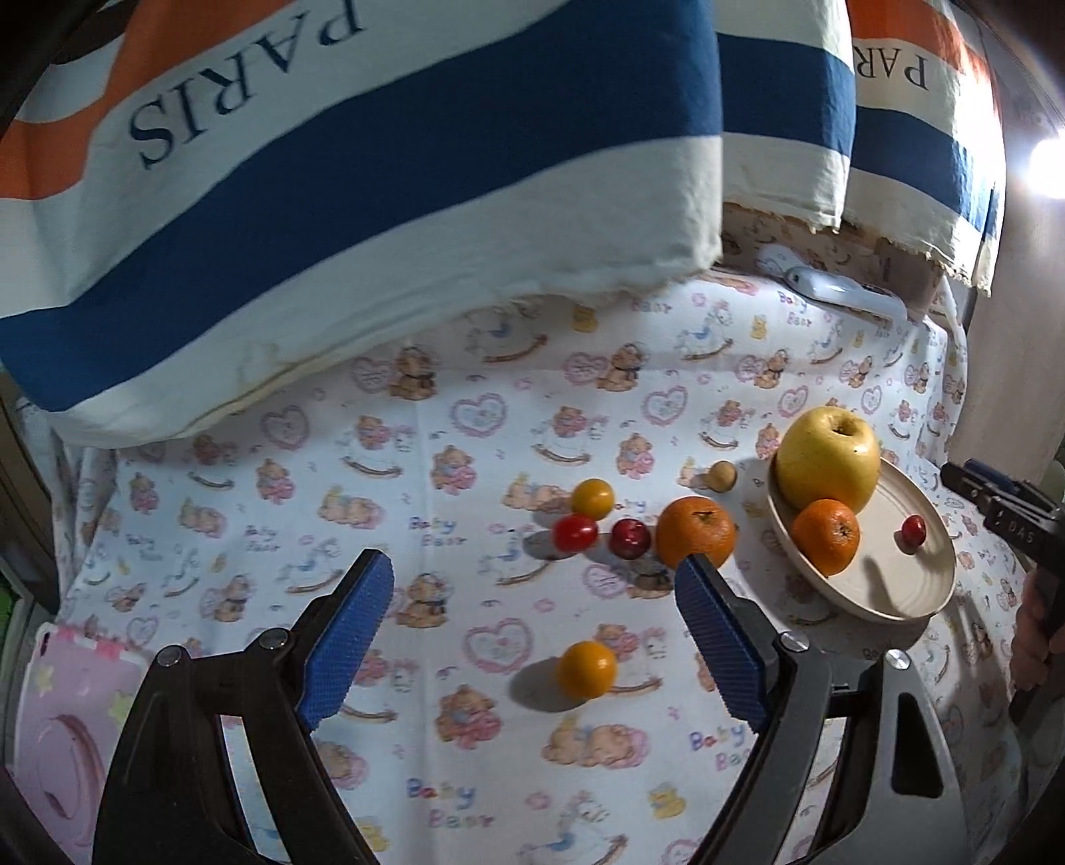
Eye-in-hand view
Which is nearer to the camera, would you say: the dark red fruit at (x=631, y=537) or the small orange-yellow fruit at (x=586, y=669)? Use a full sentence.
Looking at the dark red fruit at (x=631, y=537) and the small orange-yellow fruit at (x=586, y=669), what sits nearer the lens is the small orange-yellow fruit.
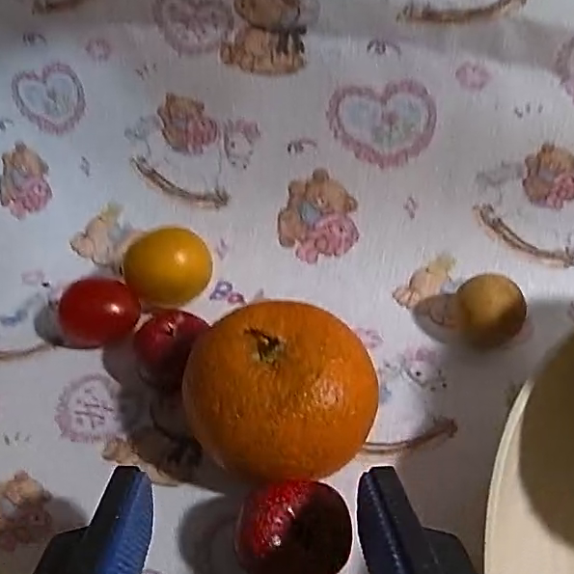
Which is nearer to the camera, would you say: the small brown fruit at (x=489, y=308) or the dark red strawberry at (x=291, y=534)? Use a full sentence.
Looking at the small brown fruit at (x=489, y=308) and the dark red strawberry at (x=291, y=534), what sits nearer the lens is the dark red strawberry.
